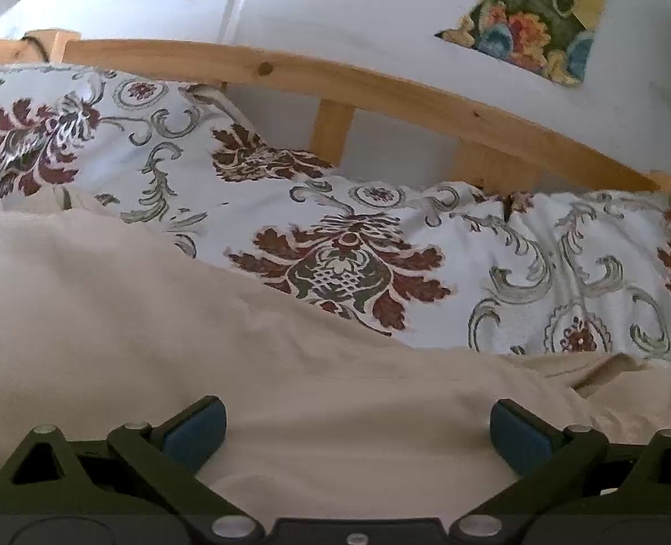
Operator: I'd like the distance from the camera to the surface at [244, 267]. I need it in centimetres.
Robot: 30.4 centimetres
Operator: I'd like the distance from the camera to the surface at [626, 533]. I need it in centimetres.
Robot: 4.2 centimetres
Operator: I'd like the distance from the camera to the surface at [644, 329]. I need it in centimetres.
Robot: 26.6 centimetres
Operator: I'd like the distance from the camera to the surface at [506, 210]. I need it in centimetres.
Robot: 44.8 centimetres
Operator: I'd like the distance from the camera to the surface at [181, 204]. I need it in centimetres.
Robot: 38.6 centimetres
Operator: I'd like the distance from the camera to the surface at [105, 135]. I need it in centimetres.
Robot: 40.0 centimetres
